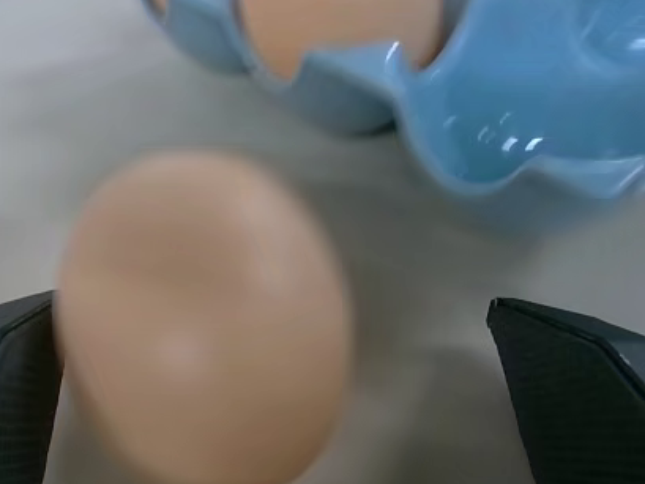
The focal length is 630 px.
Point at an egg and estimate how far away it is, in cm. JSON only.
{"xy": [204, 317], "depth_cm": 7.5}
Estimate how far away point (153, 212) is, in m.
0.083
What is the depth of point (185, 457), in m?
0.074
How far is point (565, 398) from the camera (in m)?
0.079
